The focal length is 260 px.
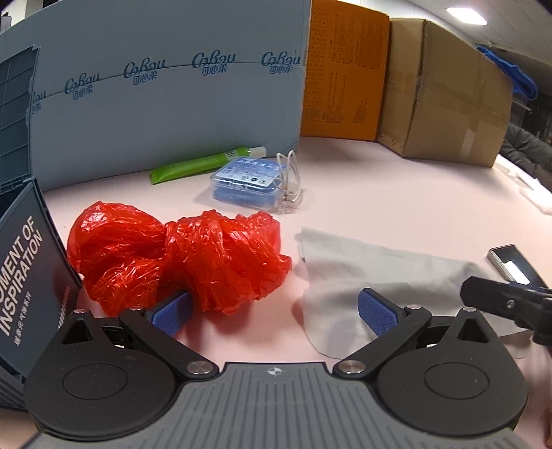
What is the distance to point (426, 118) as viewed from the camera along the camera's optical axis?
384 millimetres

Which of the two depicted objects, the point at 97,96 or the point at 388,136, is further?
the point at 388,136

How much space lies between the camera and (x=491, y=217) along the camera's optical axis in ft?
0.946

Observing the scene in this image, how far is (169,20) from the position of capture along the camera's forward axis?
210 millimetres

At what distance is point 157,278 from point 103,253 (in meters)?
0.034

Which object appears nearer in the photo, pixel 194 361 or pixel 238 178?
pixel 194 361

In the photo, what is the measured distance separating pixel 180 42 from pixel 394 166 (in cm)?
36.7

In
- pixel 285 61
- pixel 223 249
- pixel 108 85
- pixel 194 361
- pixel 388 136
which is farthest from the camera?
pixel 388 136

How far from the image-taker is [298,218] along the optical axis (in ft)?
0.811

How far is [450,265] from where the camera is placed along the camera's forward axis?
162 mm

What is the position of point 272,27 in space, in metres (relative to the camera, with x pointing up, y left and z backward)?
(0.259, 0.004, -0.252)

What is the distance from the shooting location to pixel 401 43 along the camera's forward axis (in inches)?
13.52

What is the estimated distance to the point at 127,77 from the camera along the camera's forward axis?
23.4 cm

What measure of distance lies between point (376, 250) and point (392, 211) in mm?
96

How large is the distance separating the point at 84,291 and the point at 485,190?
60.4 cm

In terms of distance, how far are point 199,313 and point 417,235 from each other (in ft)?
0.708

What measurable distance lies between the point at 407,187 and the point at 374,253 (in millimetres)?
194

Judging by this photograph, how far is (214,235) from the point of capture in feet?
0.396

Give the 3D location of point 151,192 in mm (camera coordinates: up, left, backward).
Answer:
(46, 144, -275)

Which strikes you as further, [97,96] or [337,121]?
[337,121]

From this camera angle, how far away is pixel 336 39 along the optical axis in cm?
36.6

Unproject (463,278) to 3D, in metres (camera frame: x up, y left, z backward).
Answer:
(-0.035, -0.141, -0.154)

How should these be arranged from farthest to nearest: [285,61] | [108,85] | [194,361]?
[285,61]
[108,85]
[194,361]
